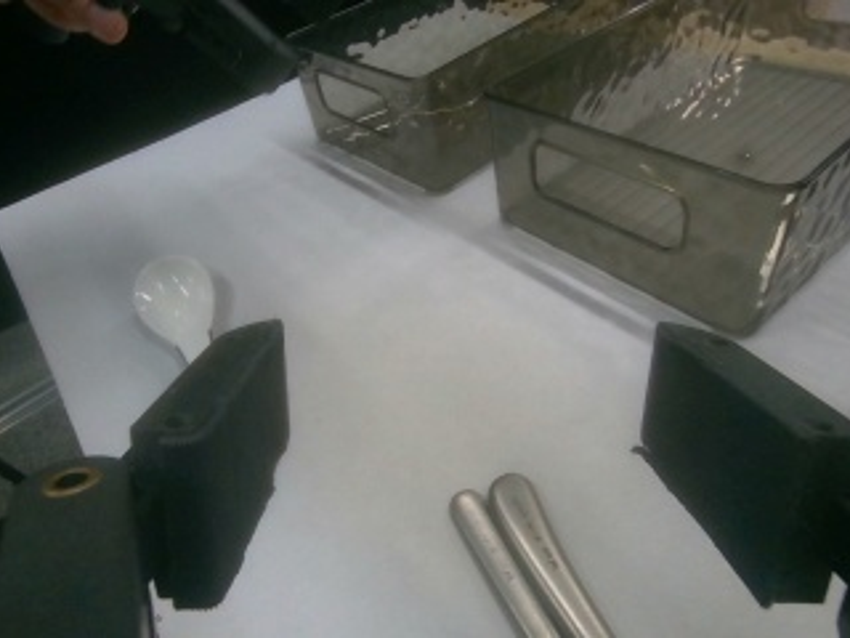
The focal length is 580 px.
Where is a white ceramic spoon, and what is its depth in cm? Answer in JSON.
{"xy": [173, 299], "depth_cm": 31.7}
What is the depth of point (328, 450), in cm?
24.4
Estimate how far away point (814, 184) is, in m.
0.20
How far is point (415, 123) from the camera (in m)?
0.34
